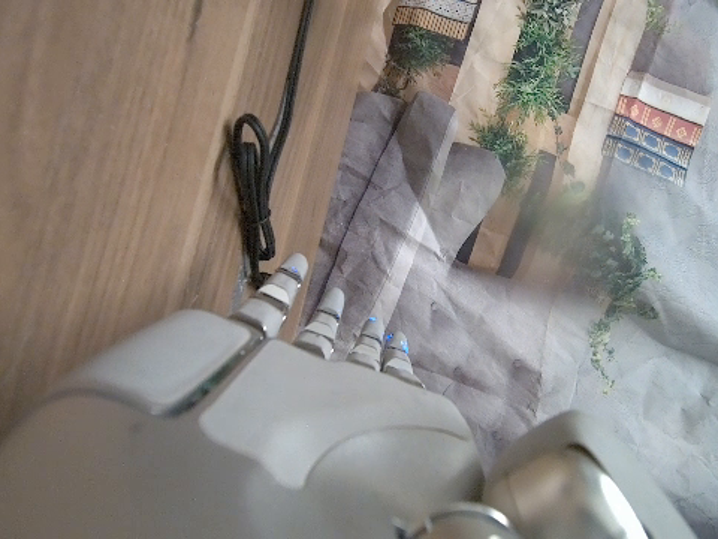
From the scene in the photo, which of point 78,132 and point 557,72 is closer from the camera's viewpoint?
point 78,132

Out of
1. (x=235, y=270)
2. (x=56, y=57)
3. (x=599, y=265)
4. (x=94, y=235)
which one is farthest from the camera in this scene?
(x=599, y=265)

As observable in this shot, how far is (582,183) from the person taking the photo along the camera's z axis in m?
0.503

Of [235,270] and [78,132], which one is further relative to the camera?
[235,270]

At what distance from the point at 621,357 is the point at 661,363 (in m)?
0.068

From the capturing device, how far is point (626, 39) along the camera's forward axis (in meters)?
0.518

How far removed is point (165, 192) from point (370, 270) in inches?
14.87

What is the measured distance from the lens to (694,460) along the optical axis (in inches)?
19.04

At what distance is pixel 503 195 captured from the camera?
0.515 metres

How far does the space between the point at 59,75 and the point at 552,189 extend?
1.831ft

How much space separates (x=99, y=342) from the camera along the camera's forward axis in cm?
15.4

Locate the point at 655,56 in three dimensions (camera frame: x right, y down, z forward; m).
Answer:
(0.478, -0.316, 0.509)

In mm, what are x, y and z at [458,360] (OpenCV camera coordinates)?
(160, 134, 516)

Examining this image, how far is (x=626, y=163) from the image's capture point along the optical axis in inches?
19.96

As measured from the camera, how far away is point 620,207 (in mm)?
501

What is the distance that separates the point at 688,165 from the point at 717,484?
0.472 metres

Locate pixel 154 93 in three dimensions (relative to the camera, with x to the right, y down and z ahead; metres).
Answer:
(-0.086, -0.069, 0.153)

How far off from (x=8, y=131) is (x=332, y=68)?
34.4 cm

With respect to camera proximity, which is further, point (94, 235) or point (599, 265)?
point (599, 265)

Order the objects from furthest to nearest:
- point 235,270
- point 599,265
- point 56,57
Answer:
point 599,265
point 235,270
point 56,57

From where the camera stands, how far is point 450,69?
0.528 metres

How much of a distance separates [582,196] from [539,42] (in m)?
0.243

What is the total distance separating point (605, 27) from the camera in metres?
0.524
